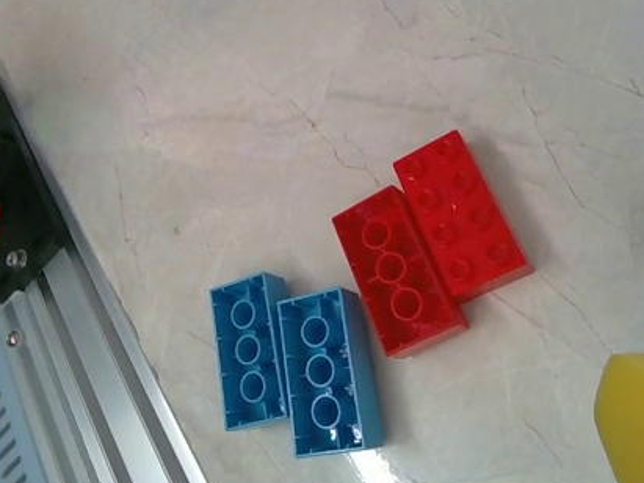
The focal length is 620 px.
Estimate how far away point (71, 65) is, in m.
0.452
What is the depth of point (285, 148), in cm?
32.7
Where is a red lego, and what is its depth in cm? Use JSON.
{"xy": [414, 312], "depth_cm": 24.5}
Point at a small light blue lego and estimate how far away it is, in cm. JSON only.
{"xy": [326, 347], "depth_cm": 25.9}
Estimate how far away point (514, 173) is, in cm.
26.0
